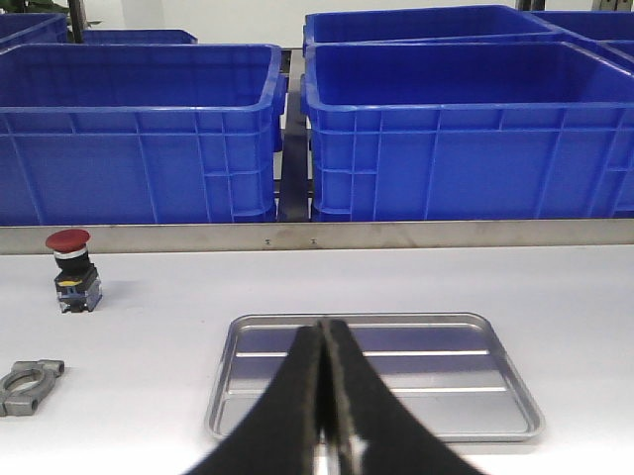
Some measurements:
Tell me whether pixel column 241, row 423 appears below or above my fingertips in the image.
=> In the image, pixel column 241, row 423 is below the fingertips.
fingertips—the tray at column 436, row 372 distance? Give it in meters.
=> It's 0.310 m.
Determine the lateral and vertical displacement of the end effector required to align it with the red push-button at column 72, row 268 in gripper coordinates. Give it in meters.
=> Go 0.237 m left and 0.133 m down.
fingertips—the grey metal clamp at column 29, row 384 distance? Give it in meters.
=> It's 0.367 m.
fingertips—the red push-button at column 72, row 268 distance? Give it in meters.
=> It's 0.425 m.
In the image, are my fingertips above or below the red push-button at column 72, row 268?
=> In the image, the fingertips are below the red push-button at column 72, row 268.
